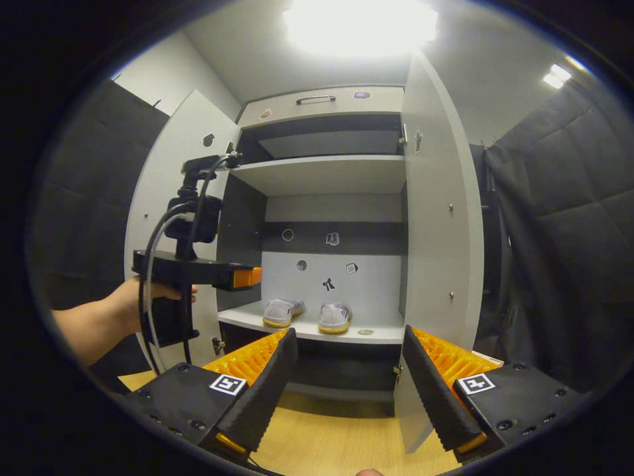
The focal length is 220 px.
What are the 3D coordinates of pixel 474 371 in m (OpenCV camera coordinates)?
(0.076, 0.078, 0.064)

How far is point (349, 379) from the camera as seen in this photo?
0.434m

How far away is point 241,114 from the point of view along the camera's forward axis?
0.548m

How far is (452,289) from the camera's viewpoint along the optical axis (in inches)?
6.35

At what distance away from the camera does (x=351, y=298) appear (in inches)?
25.90

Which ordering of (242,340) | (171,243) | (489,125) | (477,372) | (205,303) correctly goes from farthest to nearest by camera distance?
(489,125)
(242,340)
(205,303)
(171,243)
(477,372)

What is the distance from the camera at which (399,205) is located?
65.7cm

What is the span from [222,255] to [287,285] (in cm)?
27.5

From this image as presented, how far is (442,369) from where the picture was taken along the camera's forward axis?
0.079 m

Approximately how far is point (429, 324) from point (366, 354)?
47.0cm

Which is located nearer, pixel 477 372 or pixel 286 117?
pixel 477 372

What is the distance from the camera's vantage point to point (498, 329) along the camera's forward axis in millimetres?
657

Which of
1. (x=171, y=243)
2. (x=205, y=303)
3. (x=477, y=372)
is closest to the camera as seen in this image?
(x=477, y=372)

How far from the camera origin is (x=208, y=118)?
15.55 inches

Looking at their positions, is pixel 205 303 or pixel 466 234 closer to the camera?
pixel 466 234

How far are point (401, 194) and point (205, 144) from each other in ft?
1.964

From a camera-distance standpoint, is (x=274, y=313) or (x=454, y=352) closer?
(x=454, y=352)

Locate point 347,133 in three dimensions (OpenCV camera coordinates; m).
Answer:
(0.080, -0.355, 0.558)

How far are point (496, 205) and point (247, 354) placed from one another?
1.198 meters

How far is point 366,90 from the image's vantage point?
469mm

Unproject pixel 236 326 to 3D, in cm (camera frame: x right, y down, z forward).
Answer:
(-24.8, 28.9, 54.2)

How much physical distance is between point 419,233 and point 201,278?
0.313 m

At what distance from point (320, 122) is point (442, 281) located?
21.47 inches
